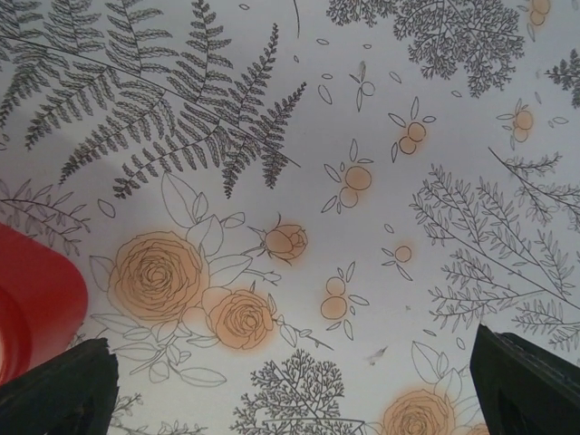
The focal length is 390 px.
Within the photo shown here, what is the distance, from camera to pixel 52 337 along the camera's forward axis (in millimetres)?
125

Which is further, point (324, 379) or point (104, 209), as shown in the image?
point (324, 379)

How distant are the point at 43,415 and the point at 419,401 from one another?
0.173 meters

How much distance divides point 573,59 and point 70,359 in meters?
0.255

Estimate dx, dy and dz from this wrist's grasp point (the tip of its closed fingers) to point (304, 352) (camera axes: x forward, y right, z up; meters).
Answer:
(0.086, 0.004, -0.028)

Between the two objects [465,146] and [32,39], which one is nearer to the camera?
[32,39]

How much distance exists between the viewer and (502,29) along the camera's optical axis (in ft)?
0.634

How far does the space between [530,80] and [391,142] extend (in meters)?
0.084

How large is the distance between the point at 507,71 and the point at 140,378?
228 mm

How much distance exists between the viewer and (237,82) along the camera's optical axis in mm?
170

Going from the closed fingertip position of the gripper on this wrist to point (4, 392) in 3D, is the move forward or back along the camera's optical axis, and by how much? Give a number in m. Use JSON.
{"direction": "back", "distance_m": 0.028}

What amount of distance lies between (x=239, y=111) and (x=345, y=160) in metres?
0.053

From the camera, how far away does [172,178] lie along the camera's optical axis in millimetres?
166

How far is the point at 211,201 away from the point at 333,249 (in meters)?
0.060

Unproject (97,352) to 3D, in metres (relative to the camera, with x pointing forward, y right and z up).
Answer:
(0.089, -0.044, -0.031)

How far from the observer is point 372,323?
18.6 cm

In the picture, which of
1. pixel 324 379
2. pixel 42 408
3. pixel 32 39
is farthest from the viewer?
pixel 324 379

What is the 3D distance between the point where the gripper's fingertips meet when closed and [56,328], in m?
0.088

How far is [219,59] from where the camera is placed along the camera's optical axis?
6.63 inches

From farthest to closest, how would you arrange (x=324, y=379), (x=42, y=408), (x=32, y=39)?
(x=324, y=379), (x=32, y=39), (x=42, y=408)

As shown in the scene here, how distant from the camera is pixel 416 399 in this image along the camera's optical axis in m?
0.192

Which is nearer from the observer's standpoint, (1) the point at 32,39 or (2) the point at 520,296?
(1) the point at 32,39

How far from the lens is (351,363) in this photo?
0.185 metres

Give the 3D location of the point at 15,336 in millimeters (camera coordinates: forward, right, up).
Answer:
(106, -75, -33)

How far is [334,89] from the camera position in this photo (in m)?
0.178

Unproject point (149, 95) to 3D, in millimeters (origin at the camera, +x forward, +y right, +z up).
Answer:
(163, -59, 51)

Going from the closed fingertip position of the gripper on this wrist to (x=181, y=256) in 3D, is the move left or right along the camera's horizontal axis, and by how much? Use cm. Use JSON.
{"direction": "left", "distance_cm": 5.0}
